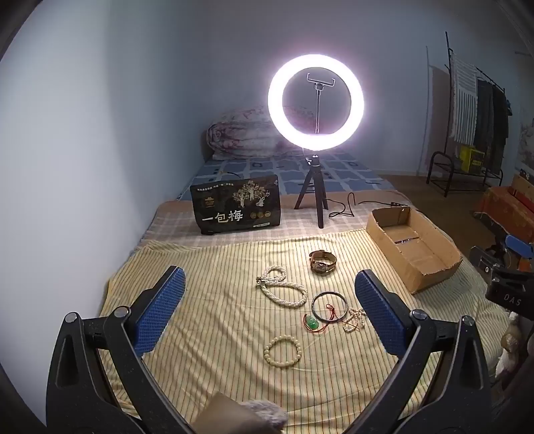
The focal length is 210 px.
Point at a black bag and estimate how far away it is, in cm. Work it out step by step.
Pixel: (240, 204)
Edges: (194, 210), (279, 199)
Size in pixels = √((279 − 194)² + (210 − 199)²) = 86 px
Real size ≈ 23.7 cm
Depth = focal length × real size / size in pixels = 210 × 23.7 / 86 = 57.9 cm
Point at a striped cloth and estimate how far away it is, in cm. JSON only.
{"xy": [208, 350], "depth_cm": 27.8}
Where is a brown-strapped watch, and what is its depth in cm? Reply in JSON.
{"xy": [319, 267], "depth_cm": 42.9}
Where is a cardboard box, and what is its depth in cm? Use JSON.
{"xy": [421, 255], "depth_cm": 42.5}
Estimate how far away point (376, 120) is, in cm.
165.8
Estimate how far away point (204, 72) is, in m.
1.209
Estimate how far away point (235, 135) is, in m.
1.218
